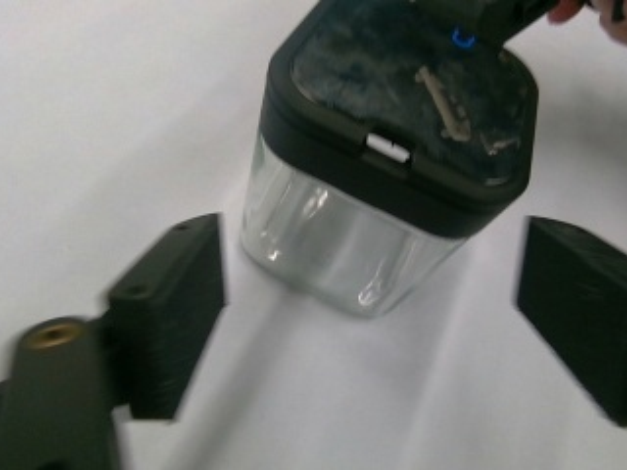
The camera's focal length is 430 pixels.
I'd like to know which is nearer the camera: point (535, 71) or point (177, 296).
Point (177, 296) is closer to the camera.
I'd like to know which is nearer the camera: point (455, 345) or the jar at (345, 243).
The jar at (345, 243) is closer to the camera.
I'd like to know which is nearer the camera: point (167, 277) or point (320, 445).
Point (167, 277) is closer to the camera.
I'd like to know which is nearer the camera: point (300, 328) or point (530, 77).
Point (530, 77) is closer to the camera.
how far between point (167, 277) and the jar at (345, 243)
Answer in centimetres.
About 6.6 centimeters.
